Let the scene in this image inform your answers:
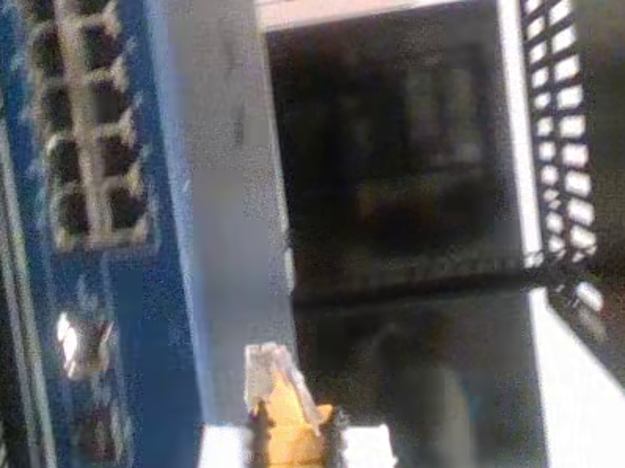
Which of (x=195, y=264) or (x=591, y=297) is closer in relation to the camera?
(x=195, y=264)

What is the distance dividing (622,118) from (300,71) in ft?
2.32

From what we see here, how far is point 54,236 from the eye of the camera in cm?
26.5

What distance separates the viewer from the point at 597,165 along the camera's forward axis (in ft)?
1.49

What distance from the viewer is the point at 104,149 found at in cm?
26.3

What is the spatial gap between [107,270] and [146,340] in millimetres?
22

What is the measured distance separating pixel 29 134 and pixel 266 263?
0.18 m

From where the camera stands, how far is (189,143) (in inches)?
11.24

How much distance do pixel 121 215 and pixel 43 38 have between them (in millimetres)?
52

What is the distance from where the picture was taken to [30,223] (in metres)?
0.27

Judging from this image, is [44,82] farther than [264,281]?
No

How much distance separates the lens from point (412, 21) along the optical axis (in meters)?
1.06

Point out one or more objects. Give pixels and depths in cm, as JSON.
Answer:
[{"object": "blue switch", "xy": [159, 184], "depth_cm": 26.2}]

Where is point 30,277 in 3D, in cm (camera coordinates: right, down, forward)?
(-7.8, 1.2, 26.6)

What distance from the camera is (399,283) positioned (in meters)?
1.01

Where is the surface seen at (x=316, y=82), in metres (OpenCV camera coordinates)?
(0.004, -0.171, 1.078)

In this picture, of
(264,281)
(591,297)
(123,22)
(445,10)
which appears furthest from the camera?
(445,10)

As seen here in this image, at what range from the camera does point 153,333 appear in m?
0.27
